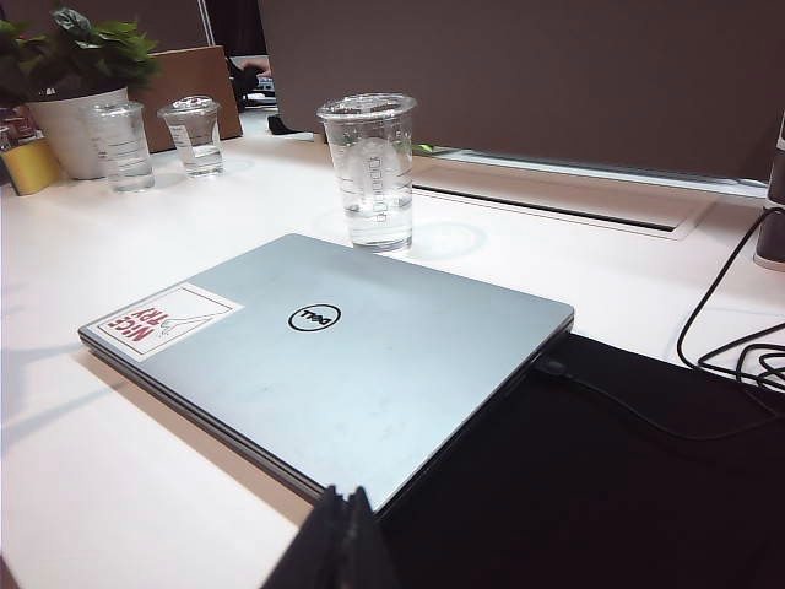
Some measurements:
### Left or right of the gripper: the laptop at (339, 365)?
I'd say left.

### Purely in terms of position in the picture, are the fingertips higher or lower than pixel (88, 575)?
In the picture, the fingertips appear higher than pixel (88, 575).

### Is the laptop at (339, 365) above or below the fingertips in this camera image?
In the camera image, the laptop at (339, 365) is above the fingertips.

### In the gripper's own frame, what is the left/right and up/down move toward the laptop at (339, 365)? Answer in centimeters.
Shift 3.6 centimetres to the left and 15.2 centimetres down.

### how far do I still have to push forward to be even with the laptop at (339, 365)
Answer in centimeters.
That'd be 22.7 centimetres.

